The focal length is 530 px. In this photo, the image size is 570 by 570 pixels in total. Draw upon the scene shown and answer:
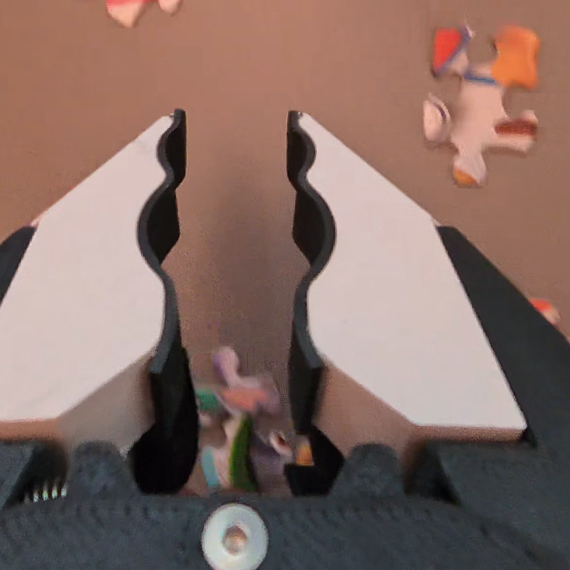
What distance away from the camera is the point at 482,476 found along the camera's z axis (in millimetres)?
66

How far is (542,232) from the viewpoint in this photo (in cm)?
18.5

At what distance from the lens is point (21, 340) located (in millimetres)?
73

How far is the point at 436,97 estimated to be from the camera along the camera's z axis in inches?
6.96

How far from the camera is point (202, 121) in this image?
18.4 cm

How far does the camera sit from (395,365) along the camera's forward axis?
0.075 metres

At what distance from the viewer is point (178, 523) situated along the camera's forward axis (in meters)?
0.056
